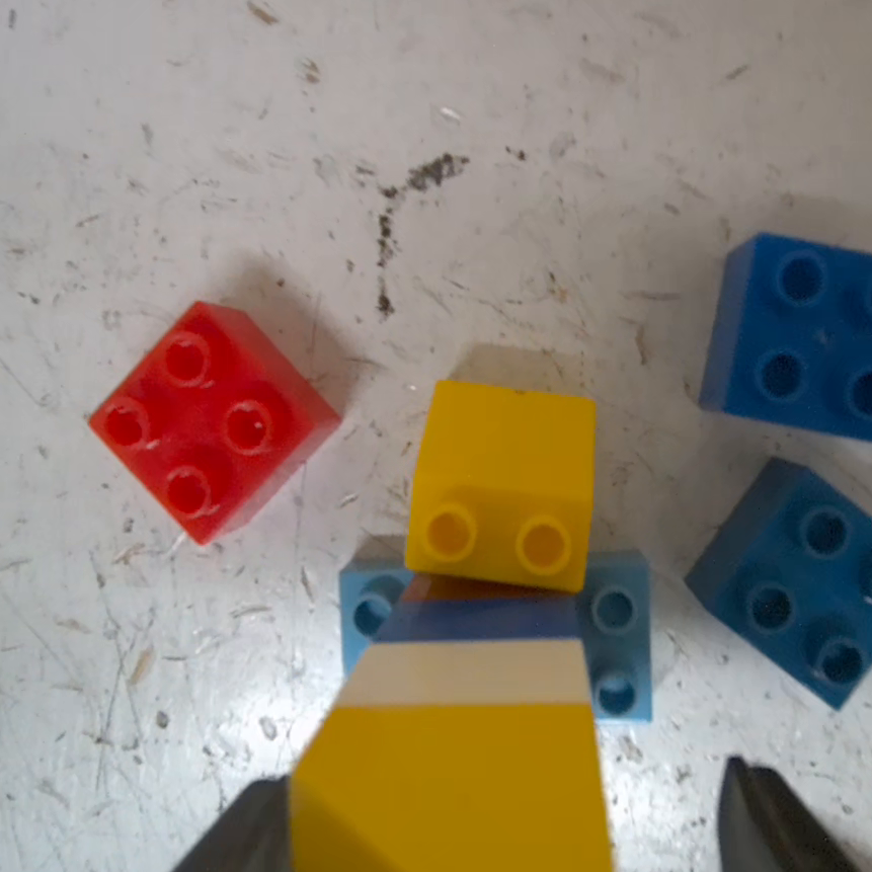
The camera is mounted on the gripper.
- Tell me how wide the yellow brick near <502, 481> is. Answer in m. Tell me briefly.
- The width across the yellow brick near <502, 481> works out to 0.032 m.
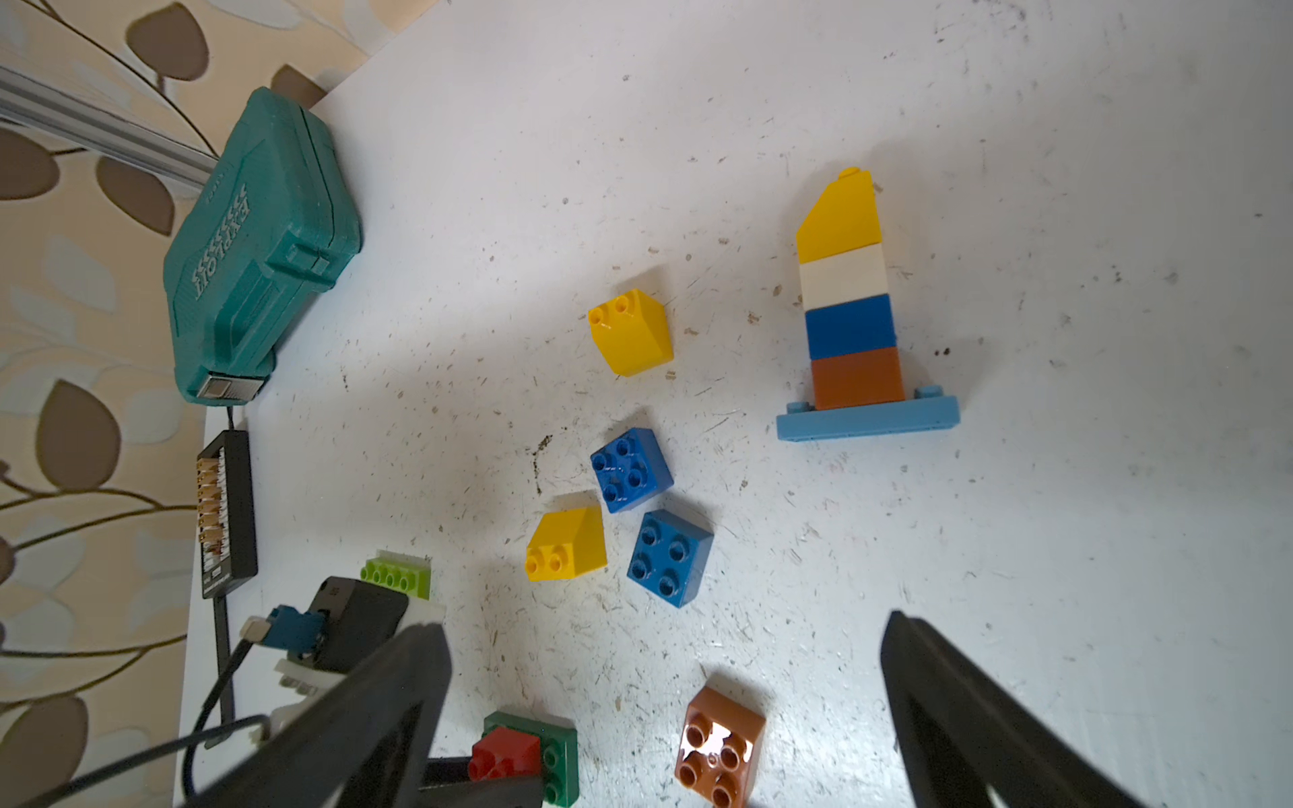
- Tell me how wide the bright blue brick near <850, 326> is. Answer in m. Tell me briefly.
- The width across the bright blue brick near <850, 326> works out to 0.019 m.
